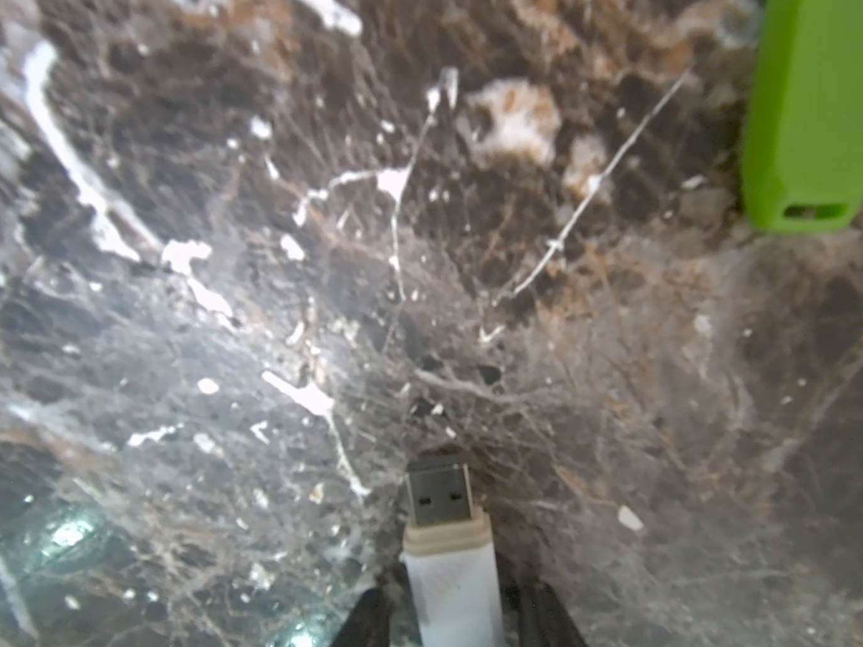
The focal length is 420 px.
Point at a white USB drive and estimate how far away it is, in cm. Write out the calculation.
Pixel: (447, 557)
Endpoints: (409, 578), (495, 566)
Span in the image = √((495 − 409)² + (578 − 566)²) = 87 px
Physical span ≈ 1.8 cm
Depth = focal length × physical span ÷ span in the image = 420 × 1.8 ÷ 87 = 8.7 cm
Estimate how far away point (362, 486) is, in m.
0.089
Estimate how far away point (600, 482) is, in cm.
9.0
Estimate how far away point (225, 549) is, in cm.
9.3
